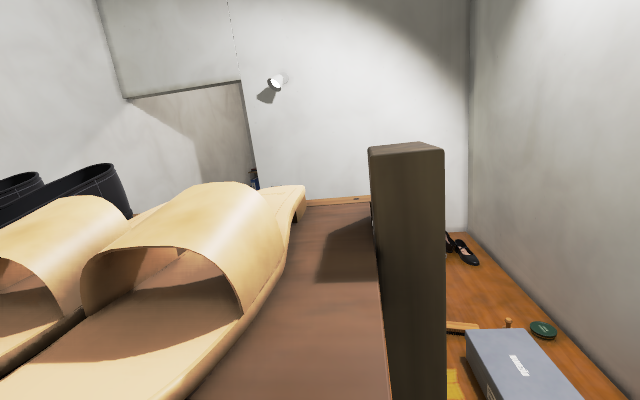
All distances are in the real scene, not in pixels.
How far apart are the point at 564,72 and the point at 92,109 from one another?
2656 millimetres

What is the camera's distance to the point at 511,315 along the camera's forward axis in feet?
4.01

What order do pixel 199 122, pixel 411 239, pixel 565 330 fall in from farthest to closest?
pixel 199 122 > pixel 565 330 > pixel 411 239

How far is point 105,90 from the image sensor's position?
2088 millimetres

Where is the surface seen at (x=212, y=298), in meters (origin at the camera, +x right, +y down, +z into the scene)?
(-0.051, 0.047, 0.134)

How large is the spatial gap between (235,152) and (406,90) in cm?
286.1

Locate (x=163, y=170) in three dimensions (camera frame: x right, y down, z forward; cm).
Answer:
(-145.7, -27.5, 262.3)

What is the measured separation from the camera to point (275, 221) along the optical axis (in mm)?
169

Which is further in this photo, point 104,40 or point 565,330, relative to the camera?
point 104,40

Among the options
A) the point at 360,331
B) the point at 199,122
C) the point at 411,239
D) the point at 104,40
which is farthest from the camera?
the point at 199,122

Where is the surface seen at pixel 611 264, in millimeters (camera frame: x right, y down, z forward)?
(903, 200, 873)

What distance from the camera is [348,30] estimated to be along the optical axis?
188.7 cm

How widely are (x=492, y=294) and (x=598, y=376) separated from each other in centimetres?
47.8

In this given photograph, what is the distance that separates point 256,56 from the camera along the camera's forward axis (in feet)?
6.60

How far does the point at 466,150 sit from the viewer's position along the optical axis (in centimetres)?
198.1

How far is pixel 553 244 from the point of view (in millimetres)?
1142

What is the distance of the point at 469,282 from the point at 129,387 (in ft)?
5.52

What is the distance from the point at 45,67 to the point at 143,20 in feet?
2.37

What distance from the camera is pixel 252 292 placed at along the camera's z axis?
0.13 meters

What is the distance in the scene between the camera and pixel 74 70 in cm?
187.0

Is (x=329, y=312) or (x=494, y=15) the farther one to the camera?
(x=494, y=15)

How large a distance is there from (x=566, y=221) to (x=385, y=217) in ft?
4.08

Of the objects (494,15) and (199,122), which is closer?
(494,15)
